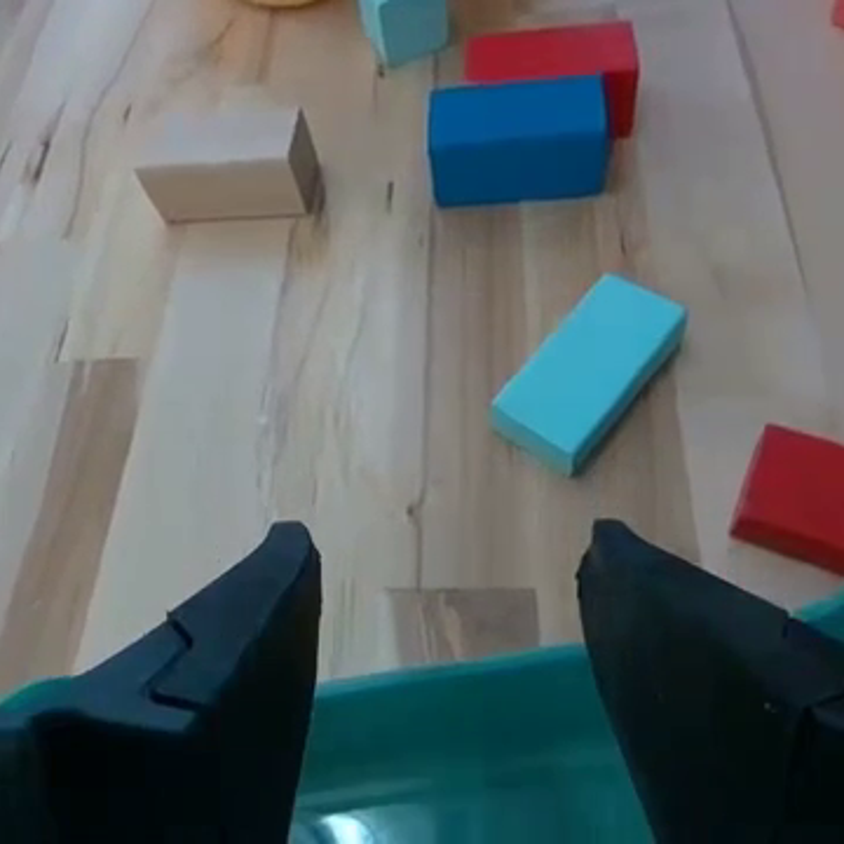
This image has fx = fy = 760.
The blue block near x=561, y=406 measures 0.031 m across.
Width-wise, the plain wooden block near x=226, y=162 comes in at 0.039 m.
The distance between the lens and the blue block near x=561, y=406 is 0.215 m.
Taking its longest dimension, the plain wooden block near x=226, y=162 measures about 0.066 m.
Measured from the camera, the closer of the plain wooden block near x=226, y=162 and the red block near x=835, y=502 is the red block.
